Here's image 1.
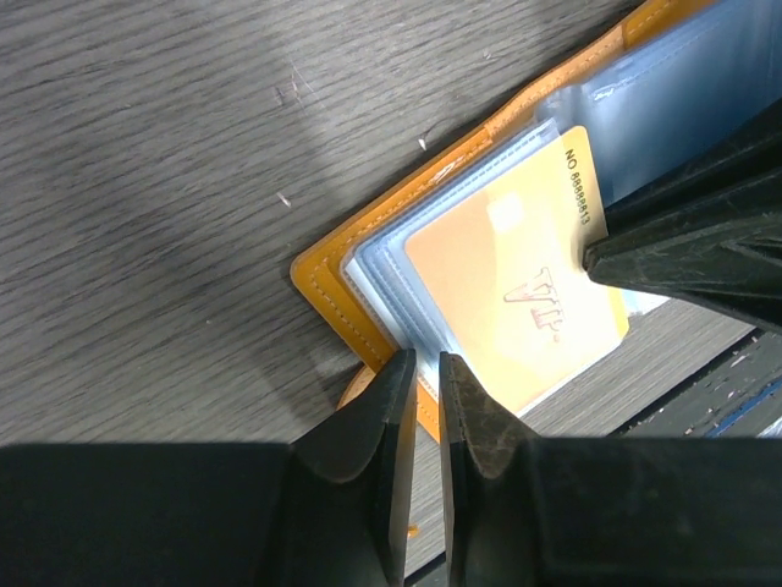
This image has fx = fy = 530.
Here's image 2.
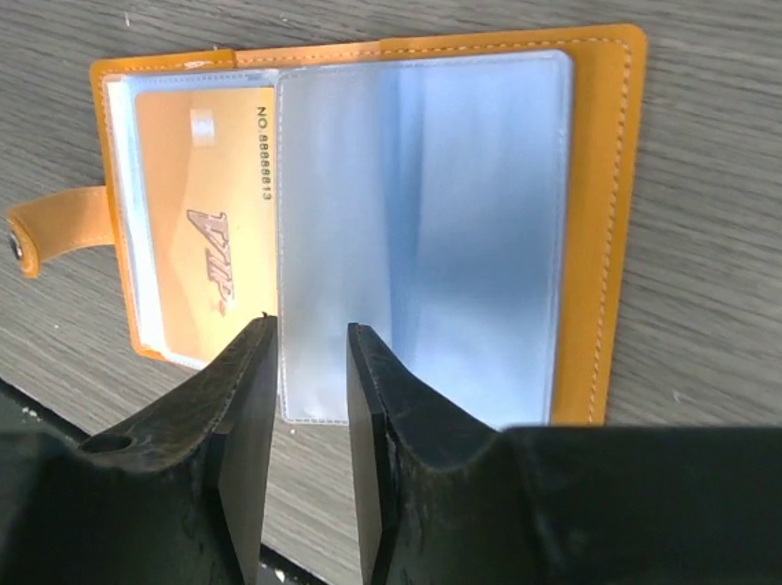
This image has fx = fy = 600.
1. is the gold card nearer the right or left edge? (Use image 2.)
left
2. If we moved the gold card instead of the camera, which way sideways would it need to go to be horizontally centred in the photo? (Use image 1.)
left
